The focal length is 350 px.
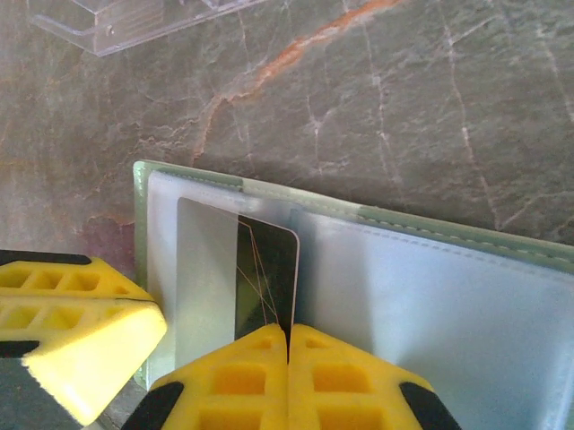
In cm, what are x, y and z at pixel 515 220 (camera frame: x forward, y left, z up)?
(7.4, -4.7, -0.2)

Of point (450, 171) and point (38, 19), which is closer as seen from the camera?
point (450, 171)

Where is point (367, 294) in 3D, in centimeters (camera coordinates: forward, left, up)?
(8.5, -1.9, -2.0)

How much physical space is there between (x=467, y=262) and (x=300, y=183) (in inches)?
2.07

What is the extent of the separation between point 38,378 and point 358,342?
3.61 inches

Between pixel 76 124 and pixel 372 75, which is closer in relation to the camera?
pixel 372 75

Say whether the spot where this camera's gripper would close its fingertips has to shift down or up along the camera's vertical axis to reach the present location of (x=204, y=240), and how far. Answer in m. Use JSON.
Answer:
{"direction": "up", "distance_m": 0.026}

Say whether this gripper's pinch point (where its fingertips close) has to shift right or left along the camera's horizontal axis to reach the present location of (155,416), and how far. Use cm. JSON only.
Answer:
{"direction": "left", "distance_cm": 2.1}

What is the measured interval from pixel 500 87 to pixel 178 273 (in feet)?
0.356

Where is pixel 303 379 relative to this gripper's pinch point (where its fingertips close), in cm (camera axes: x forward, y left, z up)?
(-2.9, -0.2, 0.4)

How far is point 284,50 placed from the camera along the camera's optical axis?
11.0cm

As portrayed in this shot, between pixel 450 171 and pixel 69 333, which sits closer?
pixel 450 171

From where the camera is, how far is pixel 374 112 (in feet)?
0.302

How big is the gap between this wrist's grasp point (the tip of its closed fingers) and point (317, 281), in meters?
0.018

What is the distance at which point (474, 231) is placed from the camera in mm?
76

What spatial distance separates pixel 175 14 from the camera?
0.144 m

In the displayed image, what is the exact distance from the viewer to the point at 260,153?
11.7cm

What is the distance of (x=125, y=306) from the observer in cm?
11.9

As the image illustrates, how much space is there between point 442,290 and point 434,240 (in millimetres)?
11

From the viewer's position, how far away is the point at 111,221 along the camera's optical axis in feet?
0.595

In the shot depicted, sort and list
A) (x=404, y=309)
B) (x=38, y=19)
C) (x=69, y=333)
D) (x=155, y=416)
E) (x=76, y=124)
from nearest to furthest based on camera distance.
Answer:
(x=155, y=416) < (x=404, y=309) < (x=69, y=333) < (x=76, y=124) < (x=38, y=19)

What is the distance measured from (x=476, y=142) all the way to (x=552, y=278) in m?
0.032

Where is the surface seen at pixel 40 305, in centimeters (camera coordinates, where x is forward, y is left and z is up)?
(11.3, 8.1, -3.1)

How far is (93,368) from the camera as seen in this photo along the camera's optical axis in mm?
110

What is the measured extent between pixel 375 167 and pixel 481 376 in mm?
53

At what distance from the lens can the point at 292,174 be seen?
0.358 ft

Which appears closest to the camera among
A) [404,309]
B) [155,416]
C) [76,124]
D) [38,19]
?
[155,416]
